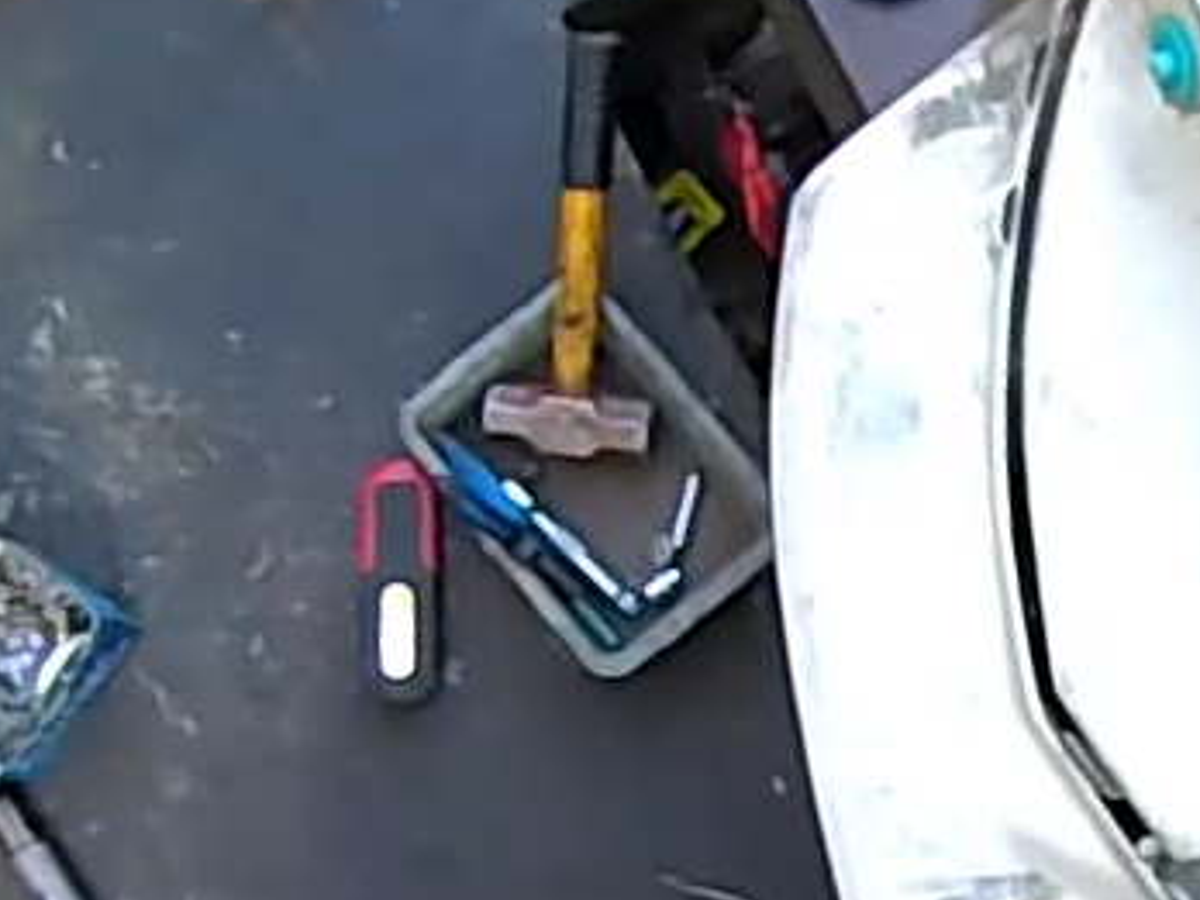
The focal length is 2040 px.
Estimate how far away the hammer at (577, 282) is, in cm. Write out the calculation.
Opposite edges: (572, 30), (572, 461)
Physical size across the line of sight ≈ 29.0 cm
Size in pixels = 461 − 30 = 431 px
Distance = focal length × physical size ÷ size in pixels = 2040 × 29.0 ÷ 431 = 137.3 cm
